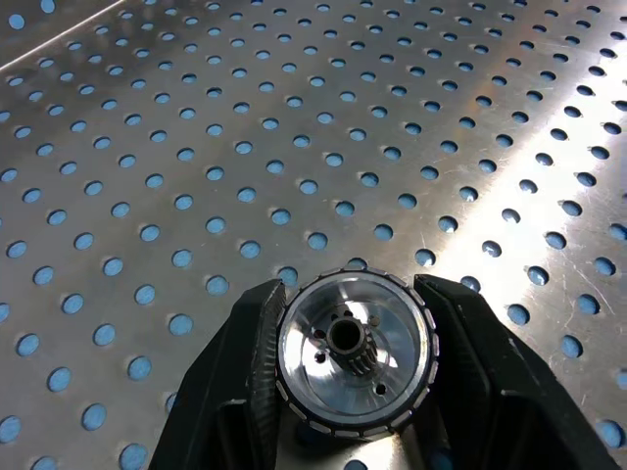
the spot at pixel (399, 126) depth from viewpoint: 0.155 meters
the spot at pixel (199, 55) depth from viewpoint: 0.181 meters
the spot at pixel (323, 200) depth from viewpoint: 0.138 meters
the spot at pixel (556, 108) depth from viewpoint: 0.160 meters
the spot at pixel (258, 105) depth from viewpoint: 0.163 meters
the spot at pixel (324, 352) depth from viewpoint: 0.090 meters
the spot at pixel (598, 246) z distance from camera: 0.126 meters
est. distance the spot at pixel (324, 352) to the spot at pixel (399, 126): 0.101 meters
